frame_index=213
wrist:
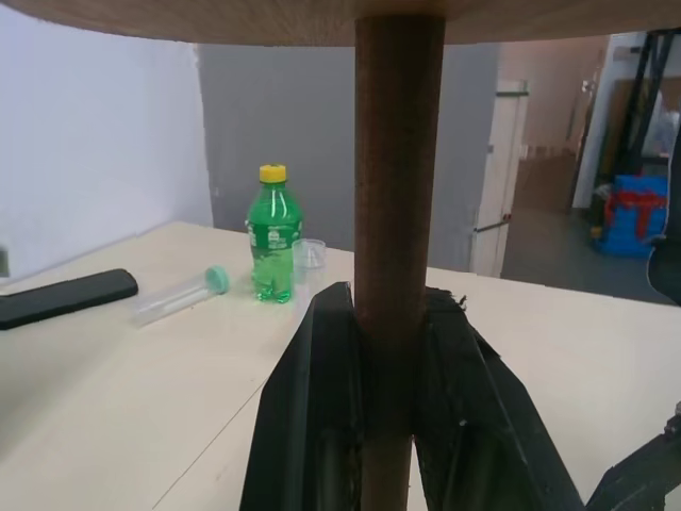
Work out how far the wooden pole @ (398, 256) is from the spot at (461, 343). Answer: 1.8 cm.
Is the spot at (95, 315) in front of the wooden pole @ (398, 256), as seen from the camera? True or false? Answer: False.
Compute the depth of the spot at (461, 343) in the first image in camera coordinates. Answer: 7.1 cm.
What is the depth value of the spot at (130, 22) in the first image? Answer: 7.3 cm.
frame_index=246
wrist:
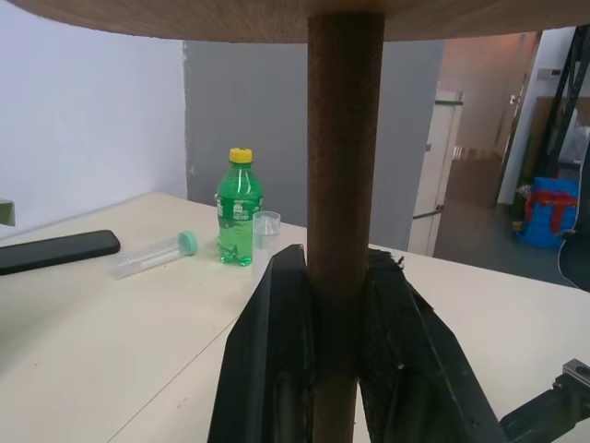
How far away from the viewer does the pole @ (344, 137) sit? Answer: 6.6 cm.
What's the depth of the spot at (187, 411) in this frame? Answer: 29.0 cm.
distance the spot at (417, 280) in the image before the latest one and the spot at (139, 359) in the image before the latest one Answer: 40.6 cm.
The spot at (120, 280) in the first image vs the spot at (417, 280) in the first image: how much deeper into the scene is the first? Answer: 46.6 cm.
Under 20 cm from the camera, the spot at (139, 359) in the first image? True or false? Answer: False.
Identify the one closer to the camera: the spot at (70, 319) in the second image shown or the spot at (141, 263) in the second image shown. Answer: The spot at (70, 319) in the second image shown.
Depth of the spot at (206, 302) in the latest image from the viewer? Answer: 43.2 cm.
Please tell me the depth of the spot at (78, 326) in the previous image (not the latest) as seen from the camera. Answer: 46.0 cm.
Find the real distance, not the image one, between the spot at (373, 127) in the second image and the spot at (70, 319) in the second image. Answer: 42.3 cm.
